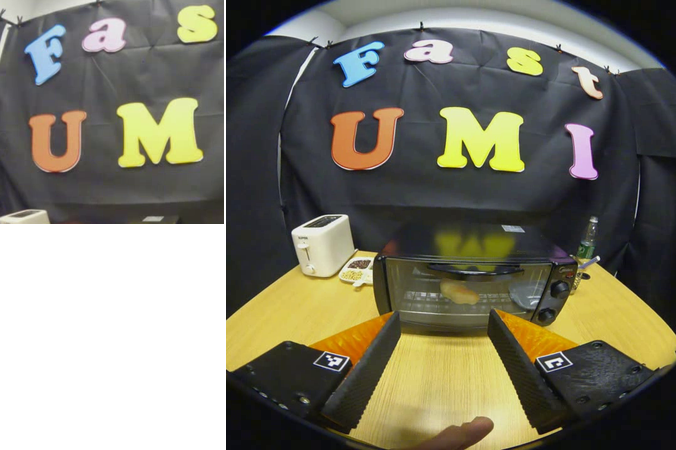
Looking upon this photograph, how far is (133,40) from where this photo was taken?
48.15 inches

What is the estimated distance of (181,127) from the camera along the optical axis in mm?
985

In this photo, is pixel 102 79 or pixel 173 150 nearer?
pixel 173 150

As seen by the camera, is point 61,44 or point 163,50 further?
point 61,44

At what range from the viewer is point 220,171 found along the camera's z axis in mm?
849

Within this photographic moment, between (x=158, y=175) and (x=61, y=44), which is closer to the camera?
(x=158, y=175)

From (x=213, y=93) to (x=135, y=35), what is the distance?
54.7cm

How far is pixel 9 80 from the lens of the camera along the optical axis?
139.4 cm

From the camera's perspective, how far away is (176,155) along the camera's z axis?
0.949 m

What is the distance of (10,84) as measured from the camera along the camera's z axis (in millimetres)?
1382

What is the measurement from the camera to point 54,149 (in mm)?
1139

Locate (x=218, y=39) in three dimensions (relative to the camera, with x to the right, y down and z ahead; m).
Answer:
(0.490, -0.415, 1.072)

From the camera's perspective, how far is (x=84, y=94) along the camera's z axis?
1190mm

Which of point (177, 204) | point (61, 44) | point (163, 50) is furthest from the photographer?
point (61, 44)

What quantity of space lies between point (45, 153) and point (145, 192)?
52.1 centimetres

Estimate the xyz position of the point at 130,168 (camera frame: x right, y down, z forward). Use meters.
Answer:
(0.069, 0.265, 0.992)

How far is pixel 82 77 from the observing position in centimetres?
123.1

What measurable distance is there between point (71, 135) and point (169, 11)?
2.890 ft

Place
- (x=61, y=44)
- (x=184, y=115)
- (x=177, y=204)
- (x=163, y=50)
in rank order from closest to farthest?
(x=177, y=204), (x=184, y=115), (x=163, y=50), (x=61, y=44)

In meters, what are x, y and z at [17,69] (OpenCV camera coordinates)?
(-0.606, -0.298, 1.424)

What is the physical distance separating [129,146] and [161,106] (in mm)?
241

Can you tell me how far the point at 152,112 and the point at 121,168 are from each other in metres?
0.301

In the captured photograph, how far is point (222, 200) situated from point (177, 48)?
0.816 metres
